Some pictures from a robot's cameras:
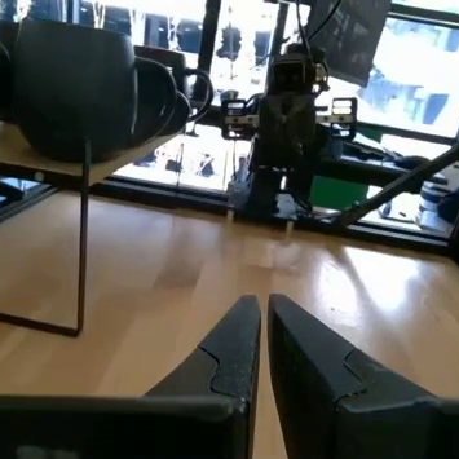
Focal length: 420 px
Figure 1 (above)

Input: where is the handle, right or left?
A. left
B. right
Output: A
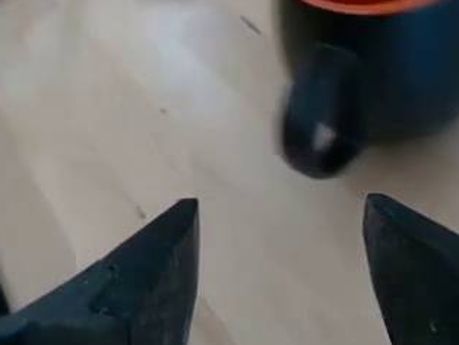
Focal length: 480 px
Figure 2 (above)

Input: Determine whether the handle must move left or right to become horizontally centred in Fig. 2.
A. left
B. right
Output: A
